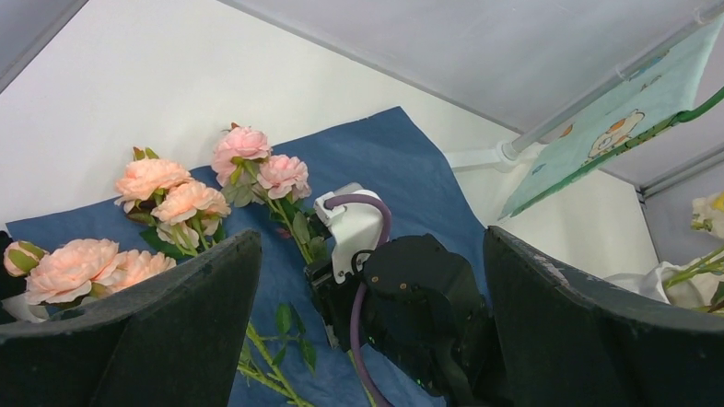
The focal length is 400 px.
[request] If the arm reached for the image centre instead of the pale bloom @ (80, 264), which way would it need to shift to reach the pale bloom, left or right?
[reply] left
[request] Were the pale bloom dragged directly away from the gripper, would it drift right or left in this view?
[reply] left
